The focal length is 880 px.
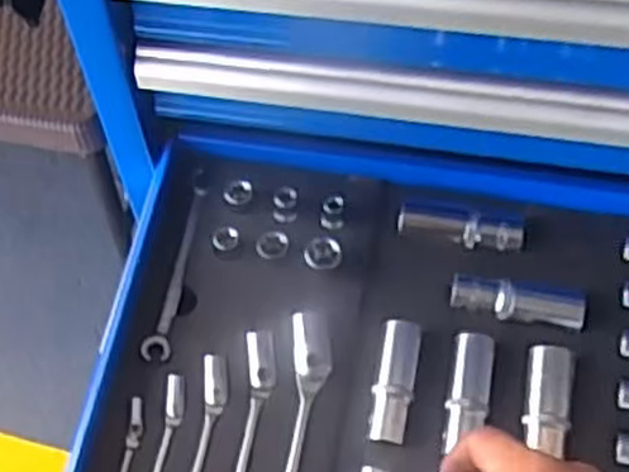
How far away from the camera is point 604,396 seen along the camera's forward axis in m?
0.541

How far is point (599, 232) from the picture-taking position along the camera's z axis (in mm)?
597

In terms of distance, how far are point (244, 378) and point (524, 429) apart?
0.548ft

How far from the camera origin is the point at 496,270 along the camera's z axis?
1.928ft

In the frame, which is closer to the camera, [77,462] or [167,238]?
[77,462]

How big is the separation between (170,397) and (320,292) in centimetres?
11.7

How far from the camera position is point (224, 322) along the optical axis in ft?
1.852

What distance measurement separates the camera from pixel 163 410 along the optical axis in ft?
1.766

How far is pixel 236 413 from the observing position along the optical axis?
0.538 metres

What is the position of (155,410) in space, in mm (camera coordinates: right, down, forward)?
(-100, 109, 538)

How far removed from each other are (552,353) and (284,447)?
0.170 m

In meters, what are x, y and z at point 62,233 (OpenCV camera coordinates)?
(-0.359, -0.004, 1.221)

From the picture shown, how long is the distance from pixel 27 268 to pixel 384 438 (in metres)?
0.811

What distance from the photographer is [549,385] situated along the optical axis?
1.781ft

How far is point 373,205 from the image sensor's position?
0.600 metres

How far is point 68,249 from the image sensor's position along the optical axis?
3.969 feet

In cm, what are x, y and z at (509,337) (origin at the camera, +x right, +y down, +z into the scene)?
(11.7, 6.3, 55.9)

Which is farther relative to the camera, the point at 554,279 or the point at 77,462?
the point at 554,279

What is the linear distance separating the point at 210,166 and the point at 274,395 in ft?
0.576

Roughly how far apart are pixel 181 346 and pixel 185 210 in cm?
10.4
